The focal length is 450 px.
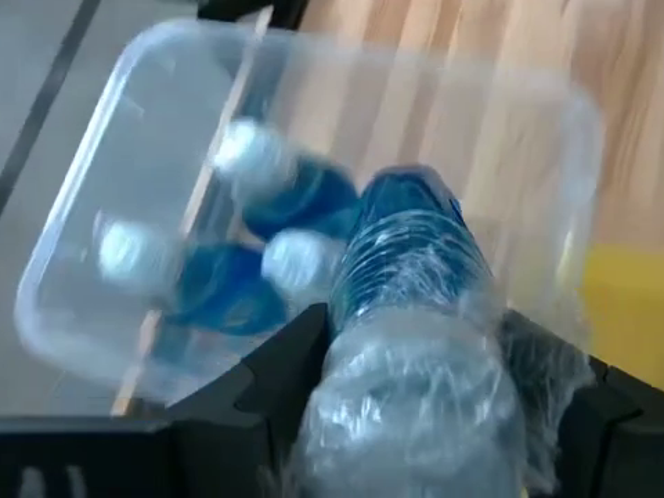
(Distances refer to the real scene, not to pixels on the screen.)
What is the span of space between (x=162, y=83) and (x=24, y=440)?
278mm

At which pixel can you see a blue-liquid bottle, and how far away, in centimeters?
(408,277), 8.4 centimeters

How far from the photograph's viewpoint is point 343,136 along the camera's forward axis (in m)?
0.393

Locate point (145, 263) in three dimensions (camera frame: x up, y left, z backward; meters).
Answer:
(-0.007, 0.085, -0.214)

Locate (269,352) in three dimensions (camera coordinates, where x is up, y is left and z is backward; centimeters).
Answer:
(-1.8, 1.1, -7.9)

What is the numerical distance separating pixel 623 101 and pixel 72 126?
1724 millimetres

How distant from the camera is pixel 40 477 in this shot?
3.7cm

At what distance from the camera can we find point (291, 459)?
6.8 centimetres

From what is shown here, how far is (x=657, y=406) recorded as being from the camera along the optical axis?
0.058 metres

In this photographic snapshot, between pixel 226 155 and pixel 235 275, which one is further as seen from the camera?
pixel 235 275

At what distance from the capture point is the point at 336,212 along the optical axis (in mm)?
277

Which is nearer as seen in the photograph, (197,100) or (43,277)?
(43,277)

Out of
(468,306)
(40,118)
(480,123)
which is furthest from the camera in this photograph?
(40,118)

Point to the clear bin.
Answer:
(94,216)

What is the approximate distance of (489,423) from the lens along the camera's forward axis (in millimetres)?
62

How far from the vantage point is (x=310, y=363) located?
7.8 centimetres

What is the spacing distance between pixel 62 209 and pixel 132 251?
0.067 m

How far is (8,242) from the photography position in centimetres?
155.0

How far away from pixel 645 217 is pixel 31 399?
1.587 m
